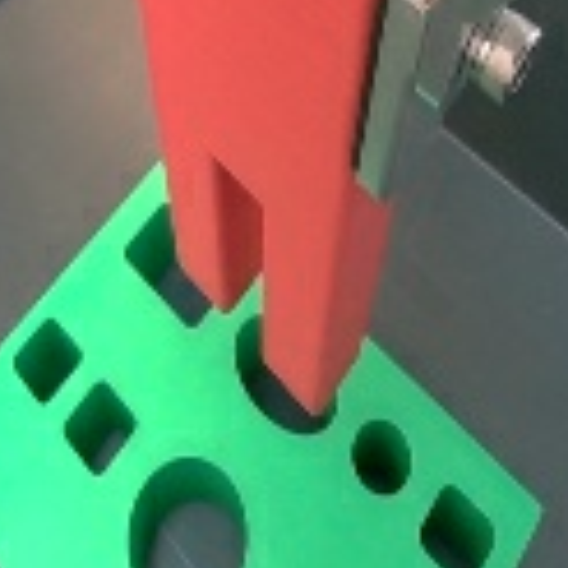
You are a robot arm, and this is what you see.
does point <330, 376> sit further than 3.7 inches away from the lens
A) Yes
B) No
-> A)
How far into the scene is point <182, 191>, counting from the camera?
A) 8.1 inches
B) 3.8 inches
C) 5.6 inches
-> A)
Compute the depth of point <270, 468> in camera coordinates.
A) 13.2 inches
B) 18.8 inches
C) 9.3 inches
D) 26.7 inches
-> A)
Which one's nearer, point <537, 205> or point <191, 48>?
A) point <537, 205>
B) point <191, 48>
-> B)
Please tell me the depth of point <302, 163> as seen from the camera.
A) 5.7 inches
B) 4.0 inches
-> A)
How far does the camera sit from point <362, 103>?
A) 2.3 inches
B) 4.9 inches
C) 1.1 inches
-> B)
